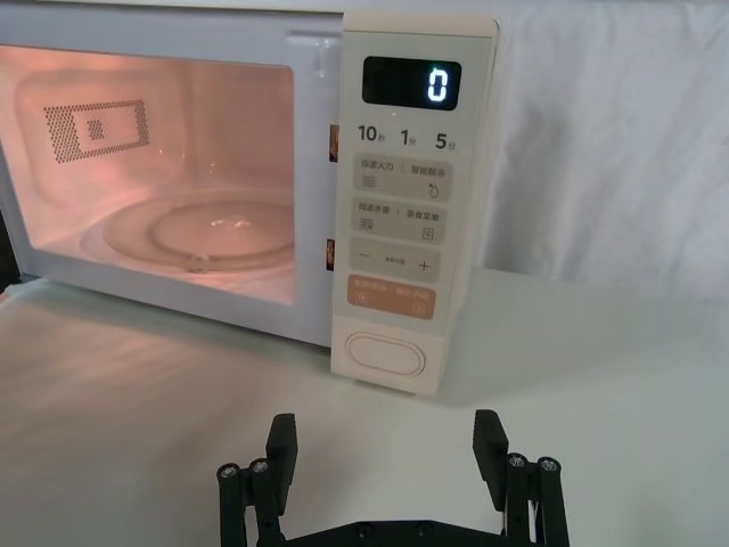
Is the camera more than 19 inches away from the button at pixel column 386, row 354?
No
So how far away from us is the surface at column 679, row 408 in this picture (inches)? Leave out the unit.
13.7
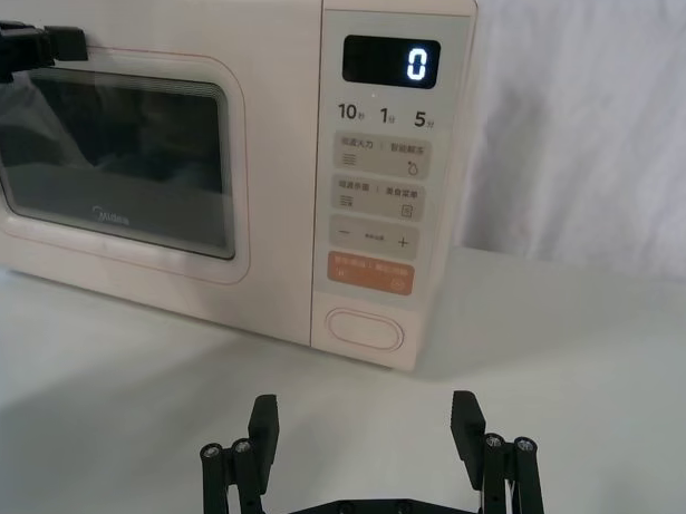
Is the camera more than 20 inches away from the control panel at pixel column 366, row 330?
No
So how far away from us is the surface at column 307, row 11 in this picture (inches)? Leave out the unit.
9.3
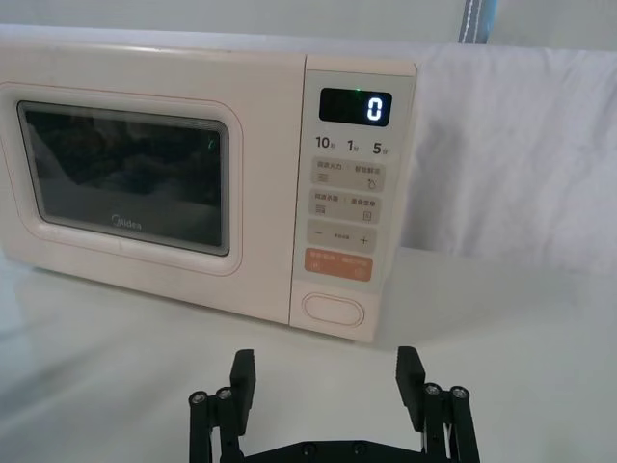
Is the camera more than 6 inches away from the button at pixel column 335, row 309?
Yes
So how far away from us is the orange key at pixel column 337, row 265 in this picture (inches)? Leave out the unit.
12.9
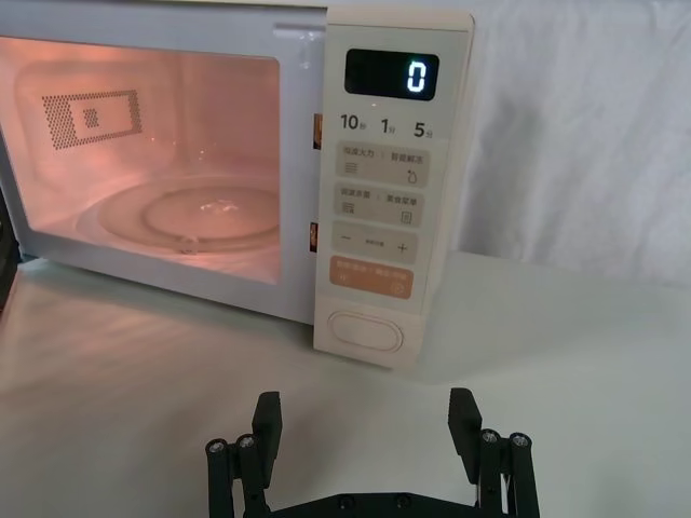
Is the camera more than 8.2 inches away from the pill-shaped button at pixel column 365, row 334?
Yes
So how far away from us is the surface at column 24, row 50 in this picture (inches)? Leave out the unit.
14.8
